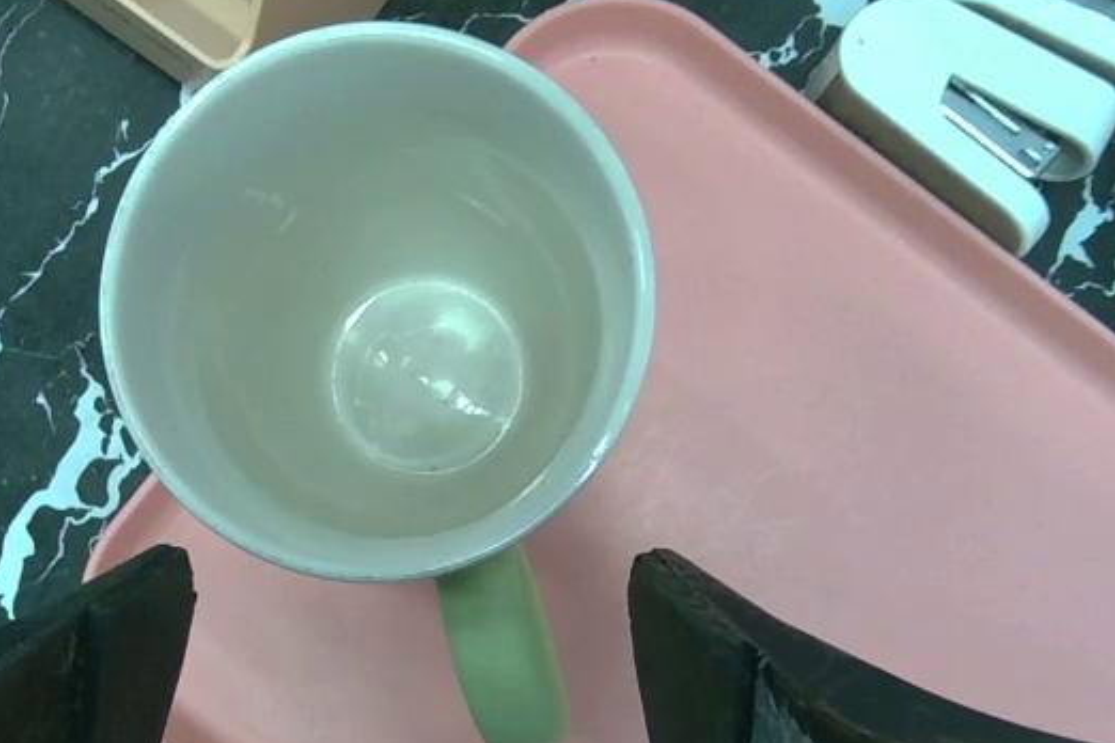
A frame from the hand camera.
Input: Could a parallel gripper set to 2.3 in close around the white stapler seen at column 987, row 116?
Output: yes
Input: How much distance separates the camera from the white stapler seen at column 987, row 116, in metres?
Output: Its depth is about 0.211 m.
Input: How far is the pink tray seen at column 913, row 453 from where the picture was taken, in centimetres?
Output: 22.5 cm, roughly.
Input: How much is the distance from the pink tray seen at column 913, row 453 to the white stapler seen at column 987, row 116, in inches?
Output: About 3.1 in apart.
